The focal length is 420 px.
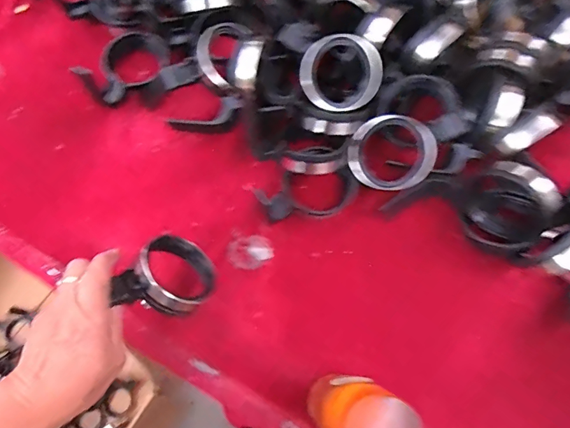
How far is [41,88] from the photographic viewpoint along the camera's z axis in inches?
17.91

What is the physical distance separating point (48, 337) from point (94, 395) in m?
0.054

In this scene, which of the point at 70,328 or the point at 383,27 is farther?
the point at 383,27

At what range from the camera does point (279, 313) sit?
0.403m

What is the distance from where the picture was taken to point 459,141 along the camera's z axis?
0.448m

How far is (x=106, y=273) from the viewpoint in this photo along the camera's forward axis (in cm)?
29.5

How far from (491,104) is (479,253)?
13.8cm

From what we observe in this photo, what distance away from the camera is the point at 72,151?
0.439 metres

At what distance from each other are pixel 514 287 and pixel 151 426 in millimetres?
565

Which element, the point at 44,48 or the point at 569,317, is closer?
the point at 569,317

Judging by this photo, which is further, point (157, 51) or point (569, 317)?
point (157, 51)

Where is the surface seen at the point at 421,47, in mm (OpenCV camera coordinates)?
(131, -164, 447)

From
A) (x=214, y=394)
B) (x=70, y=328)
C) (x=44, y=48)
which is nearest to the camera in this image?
(x=70, y=328)

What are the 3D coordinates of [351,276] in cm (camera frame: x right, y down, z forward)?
(6.1, 6.2, 42.0)

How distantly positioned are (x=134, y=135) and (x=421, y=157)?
296 mm

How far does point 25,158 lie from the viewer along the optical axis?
0.430 meters

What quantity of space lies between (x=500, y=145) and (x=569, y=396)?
0.234m

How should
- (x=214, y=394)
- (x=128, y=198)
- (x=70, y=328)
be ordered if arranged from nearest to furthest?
(x=70, y=328) → (x=214, y=394) → (x=128, y=198)

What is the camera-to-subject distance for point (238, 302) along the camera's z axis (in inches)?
15.71

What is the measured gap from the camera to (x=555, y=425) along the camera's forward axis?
40.5cm

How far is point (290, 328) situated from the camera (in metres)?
0.399

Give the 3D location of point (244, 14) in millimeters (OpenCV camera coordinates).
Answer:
(-48, -223, 475)

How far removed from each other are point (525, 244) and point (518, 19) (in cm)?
27.2
